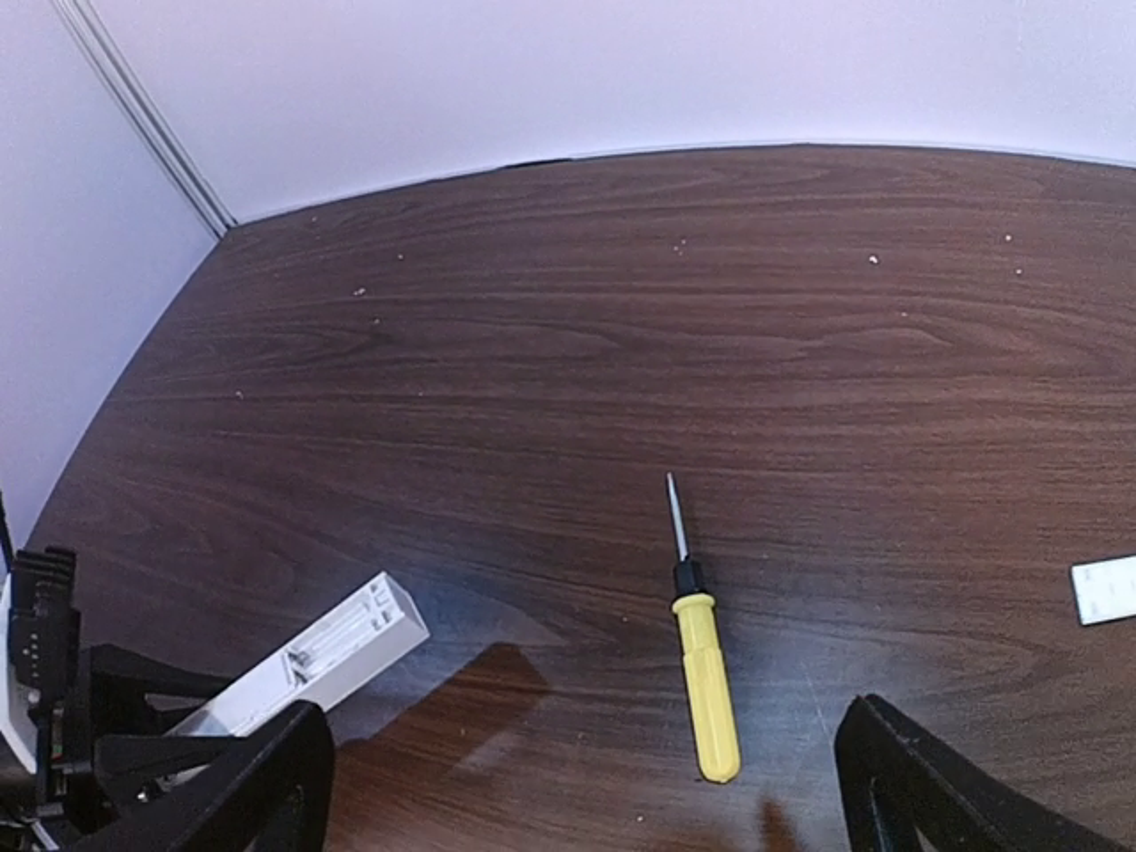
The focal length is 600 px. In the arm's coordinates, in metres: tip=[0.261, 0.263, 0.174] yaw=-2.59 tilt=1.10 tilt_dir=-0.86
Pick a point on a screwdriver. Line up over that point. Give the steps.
Screwdriver: at (707, 687)
Going straight down, the gripper lands at: (704, 783)
Offset right in the picture: about 0.007 m
Offset up in the picture: about 0.039 m
Picture right, in the arm's axes = (cos(yaw), sin(yaw)) = (cos(-2.59), sin(-2.59)) = (-0.852, -0.524)
Picture up, in the arm's axes = (-sin(yaw), cos(yaw)) = (0.524, -0.852)
Move = offset right * picture right + offset up * picture up = 0.007 * (-0.852, -0.524) + 0.039 * (0.524, -0.852) = (0.014, -0.037) m
Goal = tip + move = (0.261, 0.263) + (0.014, -0.037) = (0.275, 0.226) m
Distance to move = sqrt(0.014^2 + (-0.037)^2) = 0.040 m
Lined up before moving (within 0.02 m)? 0.040 >= 0.02, so no
